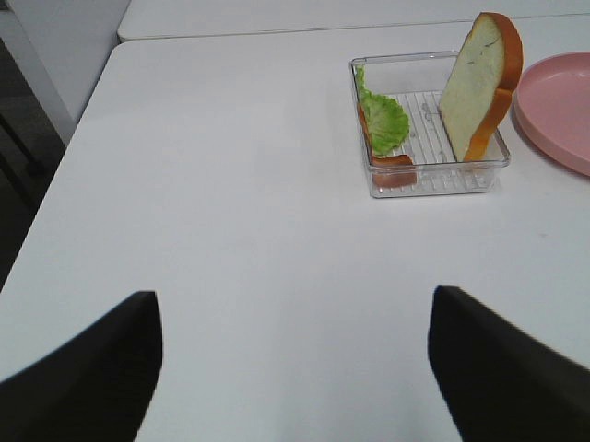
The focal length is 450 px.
What's the range from the camera to the plate at 558,102?
1: 0.847 m
2: 2.058 m
3: 0.543 m
4: 1.320 m
3
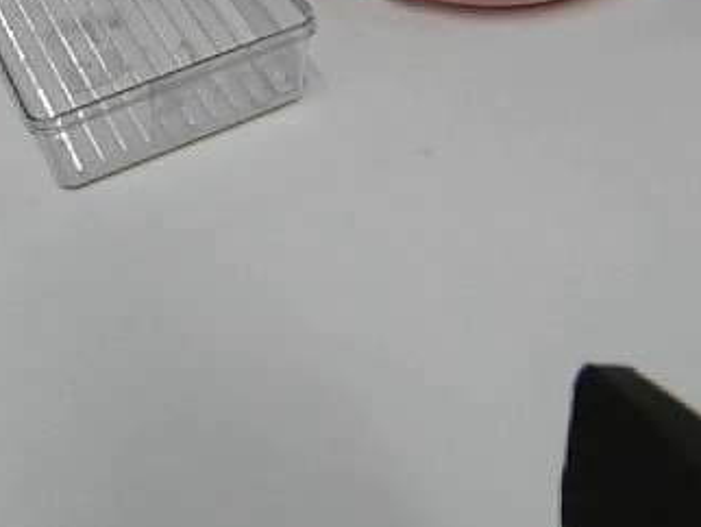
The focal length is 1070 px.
What's the range from the camera to the surface at 512,46?
1: 0.750 m
2: 0.519 m
2
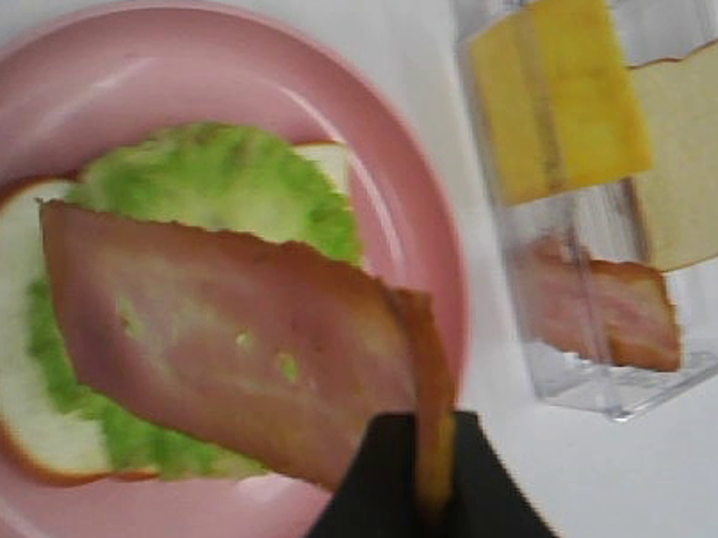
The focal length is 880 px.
What's the range from the camera to the surface at 13,184?
1: 0.072 m
2: 0.538 m
3: 0.141 m
4: 0.276 m
4
